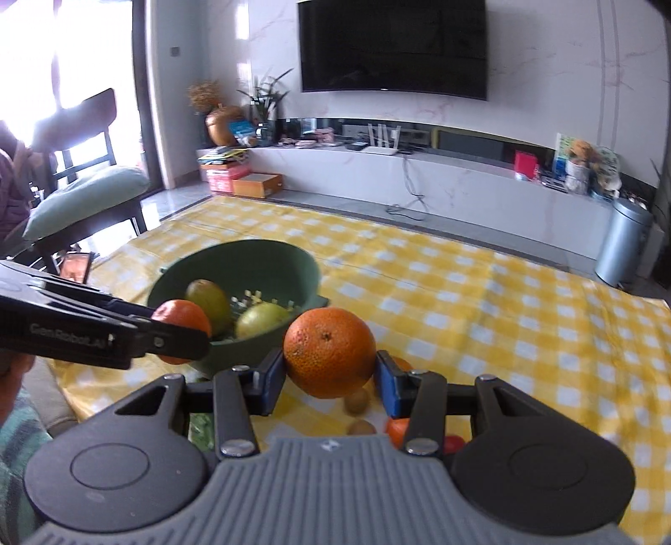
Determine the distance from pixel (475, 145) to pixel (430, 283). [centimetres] Around 156.8 centimeters.
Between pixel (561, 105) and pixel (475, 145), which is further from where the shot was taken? Pixel (475, 145), I'd say.
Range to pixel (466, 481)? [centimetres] 4.3 centimeters, roughly.
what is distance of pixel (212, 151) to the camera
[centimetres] Around 207.8 centimeters.
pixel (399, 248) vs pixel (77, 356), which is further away I'd go with pixel (399, 248).
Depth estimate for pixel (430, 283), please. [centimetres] Pixel (430, 283) sits about 44.5 centimeters away.
